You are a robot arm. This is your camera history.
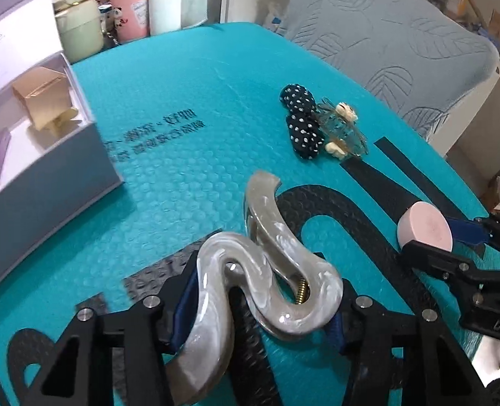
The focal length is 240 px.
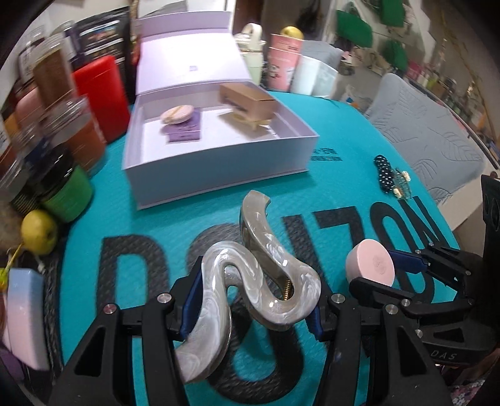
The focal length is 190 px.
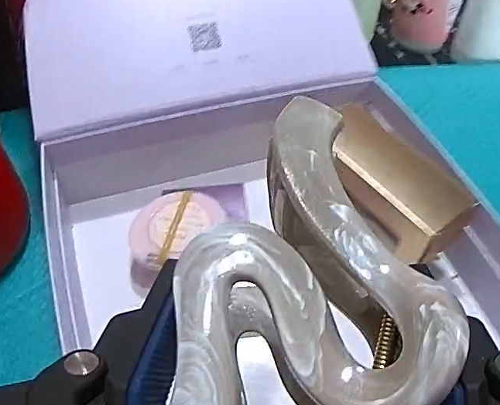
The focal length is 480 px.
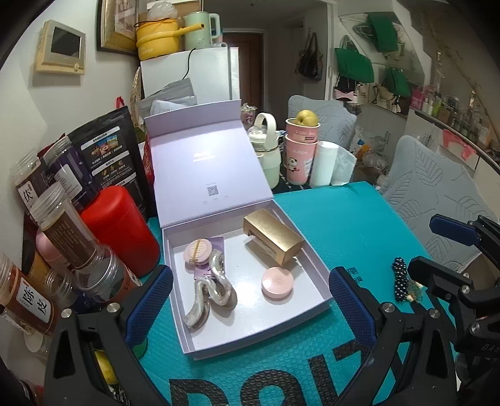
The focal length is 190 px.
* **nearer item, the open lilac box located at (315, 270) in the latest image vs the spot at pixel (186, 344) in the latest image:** The spot at pixel (186, 344) in the latest image
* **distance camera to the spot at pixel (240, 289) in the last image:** 292 millimeters
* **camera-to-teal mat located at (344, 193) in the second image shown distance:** 240 millimeters
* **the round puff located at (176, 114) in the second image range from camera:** 259 millimeters
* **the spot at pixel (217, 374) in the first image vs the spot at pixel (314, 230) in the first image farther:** The spot at pixel (314, 230) in the first image
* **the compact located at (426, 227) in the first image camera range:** 133 millimeters
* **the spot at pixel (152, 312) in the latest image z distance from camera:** 78 millimeters
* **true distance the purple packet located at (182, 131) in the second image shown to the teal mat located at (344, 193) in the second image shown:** 246 millimeters
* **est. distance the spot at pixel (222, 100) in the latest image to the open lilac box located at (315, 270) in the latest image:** 954 millimeters
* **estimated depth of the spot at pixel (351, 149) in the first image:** 180 millimeters
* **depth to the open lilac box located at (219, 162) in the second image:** 188 millimeters
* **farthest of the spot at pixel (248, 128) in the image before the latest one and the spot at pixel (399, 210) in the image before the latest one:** The spot at pixel (248, 128) in the image before the latest one
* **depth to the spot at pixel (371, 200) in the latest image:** 449 millimeters
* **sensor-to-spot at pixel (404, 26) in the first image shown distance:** 243 millimeters
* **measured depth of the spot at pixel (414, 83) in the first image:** 257 millimeters
